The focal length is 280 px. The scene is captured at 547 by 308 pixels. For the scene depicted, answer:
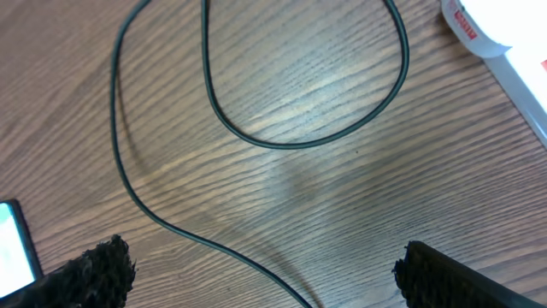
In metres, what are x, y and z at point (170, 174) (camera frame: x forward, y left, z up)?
(0.251, 0.091, -0.019)

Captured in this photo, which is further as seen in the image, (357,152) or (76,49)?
(76,49)

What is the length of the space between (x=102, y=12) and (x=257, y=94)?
0.562ft

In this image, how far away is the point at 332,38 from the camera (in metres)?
0.206

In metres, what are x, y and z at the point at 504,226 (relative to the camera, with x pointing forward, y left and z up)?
(0.187, -0.159, -0.050)

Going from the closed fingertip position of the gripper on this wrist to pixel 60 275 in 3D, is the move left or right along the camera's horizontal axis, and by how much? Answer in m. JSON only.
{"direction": "left", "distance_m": 0.050}

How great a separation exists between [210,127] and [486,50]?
7.62 inches

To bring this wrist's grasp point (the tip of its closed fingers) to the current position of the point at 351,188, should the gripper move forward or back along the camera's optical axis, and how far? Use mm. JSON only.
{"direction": "forward", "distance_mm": 116}

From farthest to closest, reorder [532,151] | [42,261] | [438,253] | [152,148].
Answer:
[42,261] > [152,148] > [532,151] > [438,253]

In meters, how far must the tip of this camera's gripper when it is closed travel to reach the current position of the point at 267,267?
0.152

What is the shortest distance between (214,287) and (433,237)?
0.609 ft

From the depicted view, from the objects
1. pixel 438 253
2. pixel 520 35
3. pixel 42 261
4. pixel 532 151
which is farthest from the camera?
pixel 42 261

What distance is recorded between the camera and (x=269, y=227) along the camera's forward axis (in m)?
0.231

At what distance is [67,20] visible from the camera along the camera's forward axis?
0.266 m

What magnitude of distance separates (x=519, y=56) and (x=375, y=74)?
7.9cm

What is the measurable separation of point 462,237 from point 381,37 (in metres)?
0.153

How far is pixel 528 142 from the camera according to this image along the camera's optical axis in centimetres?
18.0

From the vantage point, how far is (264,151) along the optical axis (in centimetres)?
22.7

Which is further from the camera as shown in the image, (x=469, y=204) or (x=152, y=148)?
(x=152, y=148)

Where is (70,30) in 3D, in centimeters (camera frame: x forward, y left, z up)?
(26.6, 19.5, 11.9)

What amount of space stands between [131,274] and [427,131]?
196mm

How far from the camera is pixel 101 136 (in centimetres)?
26.7

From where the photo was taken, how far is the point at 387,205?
8.10 inches

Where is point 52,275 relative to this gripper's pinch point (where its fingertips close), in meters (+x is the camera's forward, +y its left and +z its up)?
(-0.030, 0.052, 0.006)

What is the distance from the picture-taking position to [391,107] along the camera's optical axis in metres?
0.199

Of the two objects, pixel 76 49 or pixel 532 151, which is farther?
pixel 76 49

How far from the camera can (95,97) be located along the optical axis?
265 mm
